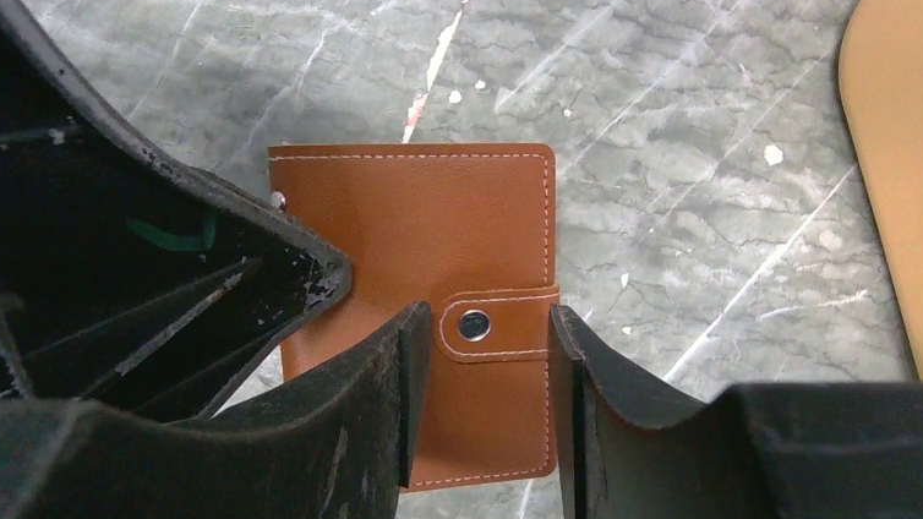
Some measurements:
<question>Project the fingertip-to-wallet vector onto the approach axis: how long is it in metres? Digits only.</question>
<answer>0.025</answer>
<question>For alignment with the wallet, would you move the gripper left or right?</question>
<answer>left</answer>
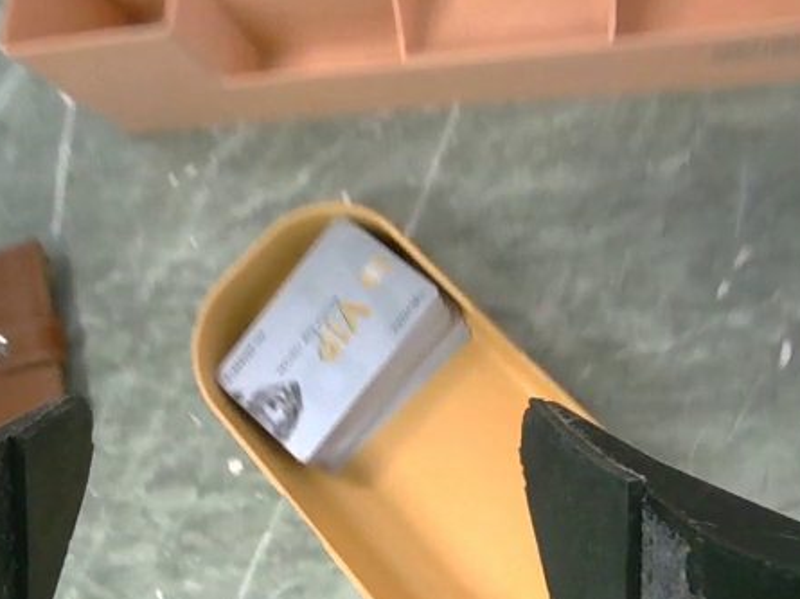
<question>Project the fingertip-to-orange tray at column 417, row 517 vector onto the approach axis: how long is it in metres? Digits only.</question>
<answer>0.062</answer>
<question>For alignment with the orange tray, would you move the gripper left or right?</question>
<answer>right</answer>
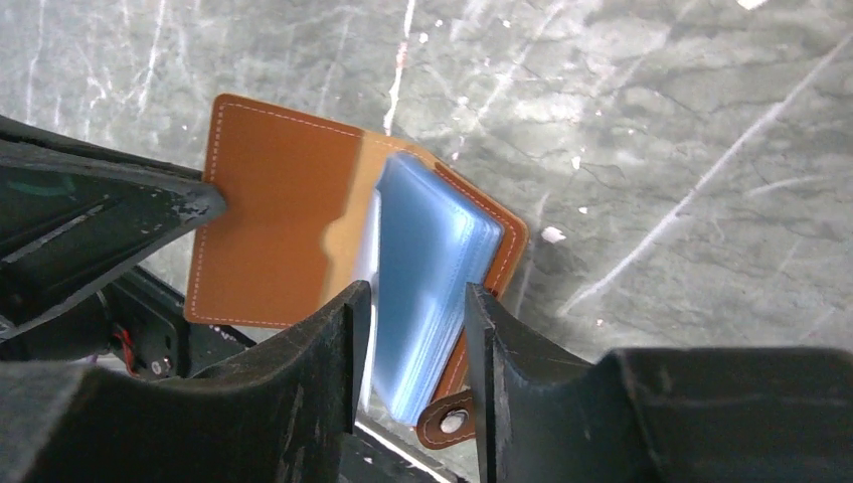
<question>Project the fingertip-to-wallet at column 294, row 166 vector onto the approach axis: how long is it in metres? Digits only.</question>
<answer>0.058</answer>
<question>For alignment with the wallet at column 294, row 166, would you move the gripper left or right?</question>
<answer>left</answer>
